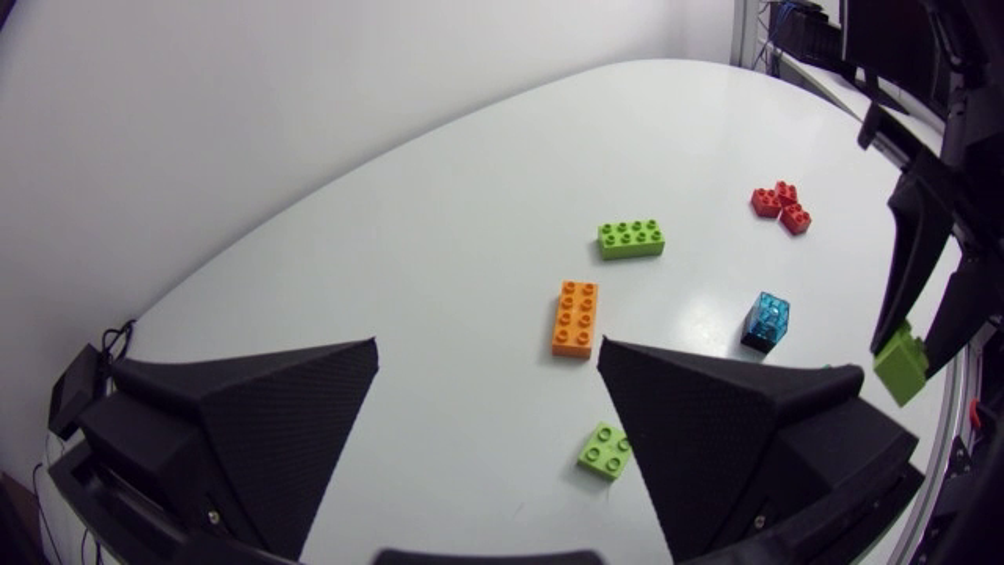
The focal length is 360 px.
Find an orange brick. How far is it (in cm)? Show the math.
Pixel: (574, 320)
Endpoints: (555, 317), (593, 322)
Apparent size = √((593 − 555)² + (322 − 317)²) = 38 px
Physical size ≈ 3.1 cm
Distance from the camera = focal length × physical size / apparent size = 360 × 3.1 / 38 = 29.4 cm
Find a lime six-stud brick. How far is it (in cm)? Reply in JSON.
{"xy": [629, 237], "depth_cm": 32.1}
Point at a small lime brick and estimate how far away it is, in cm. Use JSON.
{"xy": [601, 452], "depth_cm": 19.9}
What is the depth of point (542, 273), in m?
0.34
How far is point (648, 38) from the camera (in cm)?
78.0
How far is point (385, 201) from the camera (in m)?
0.47
